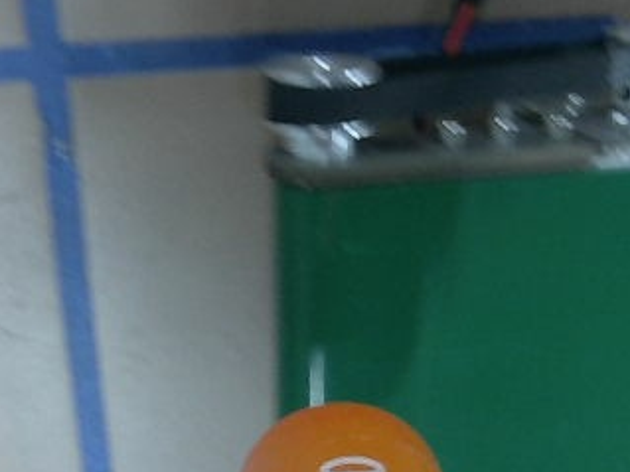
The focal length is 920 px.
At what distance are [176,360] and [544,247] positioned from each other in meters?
0.132

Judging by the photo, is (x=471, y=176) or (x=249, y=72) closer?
(x=471, y=176)

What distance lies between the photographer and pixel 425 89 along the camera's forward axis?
228 millimetres

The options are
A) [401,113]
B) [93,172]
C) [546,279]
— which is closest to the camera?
[401,113]

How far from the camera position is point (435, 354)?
0.250m

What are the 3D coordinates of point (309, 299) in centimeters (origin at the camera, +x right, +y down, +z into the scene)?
(-0.2, 1.6, 23.6)

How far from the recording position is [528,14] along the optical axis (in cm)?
29.6

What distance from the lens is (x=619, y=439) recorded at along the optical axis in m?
0.275

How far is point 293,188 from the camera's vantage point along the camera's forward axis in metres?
0.227

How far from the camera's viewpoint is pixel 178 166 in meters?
0.288

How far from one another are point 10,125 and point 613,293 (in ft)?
0.590

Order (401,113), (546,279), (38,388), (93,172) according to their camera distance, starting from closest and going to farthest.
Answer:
(401,113)
(546,279)
(93,172)
(38,388)

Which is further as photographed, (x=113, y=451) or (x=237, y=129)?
(x=113, y=451)

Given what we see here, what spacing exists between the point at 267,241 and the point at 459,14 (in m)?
0.092

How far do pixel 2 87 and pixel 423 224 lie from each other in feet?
0.424

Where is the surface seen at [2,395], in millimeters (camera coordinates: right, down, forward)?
(-105, 54, 302)

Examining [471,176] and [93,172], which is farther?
[93,172]

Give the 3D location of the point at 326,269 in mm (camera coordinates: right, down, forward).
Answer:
(3, 9, 234)

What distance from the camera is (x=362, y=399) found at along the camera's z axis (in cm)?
25.0

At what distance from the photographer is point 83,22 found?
0.268m

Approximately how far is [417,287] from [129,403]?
0.124 m

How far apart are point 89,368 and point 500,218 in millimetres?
149

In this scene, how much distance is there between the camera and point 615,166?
242 millimetres
